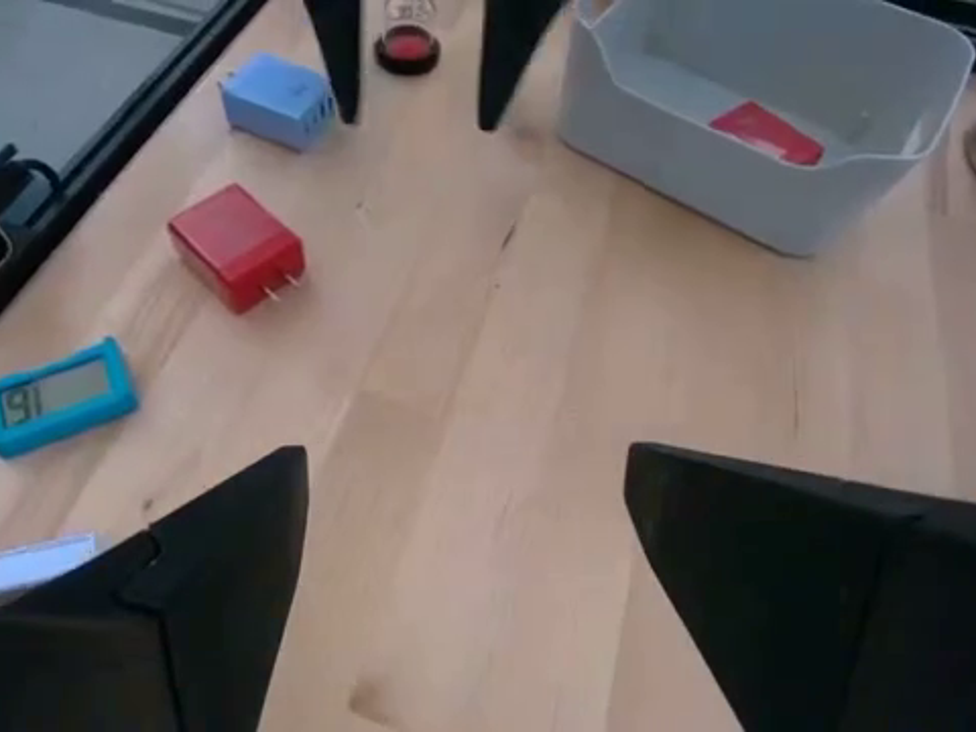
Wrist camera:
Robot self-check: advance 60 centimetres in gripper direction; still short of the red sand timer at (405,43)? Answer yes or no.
No.
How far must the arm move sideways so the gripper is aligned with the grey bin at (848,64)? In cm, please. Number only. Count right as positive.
26
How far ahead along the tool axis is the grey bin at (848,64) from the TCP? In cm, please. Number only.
35
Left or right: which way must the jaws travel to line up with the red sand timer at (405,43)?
left
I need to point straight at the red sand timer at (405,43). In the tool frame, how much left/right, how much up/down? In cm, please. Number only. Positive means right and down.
-2, -10
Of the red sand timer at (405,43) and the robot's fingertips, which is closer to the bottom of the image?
The robot's fingertips.
